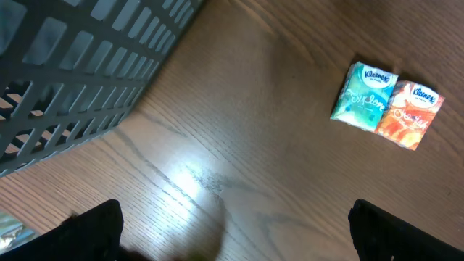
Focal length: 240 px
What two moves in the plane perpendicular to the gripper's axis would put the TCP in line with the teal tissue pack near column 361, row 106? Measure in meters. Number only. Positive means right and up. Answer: (0.155, -0.025)
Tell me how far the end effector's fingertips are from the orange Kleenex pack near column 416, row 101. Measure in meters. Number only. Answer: 0.294
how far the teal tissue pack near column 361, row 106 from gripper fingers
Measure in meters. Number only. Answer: 0.252
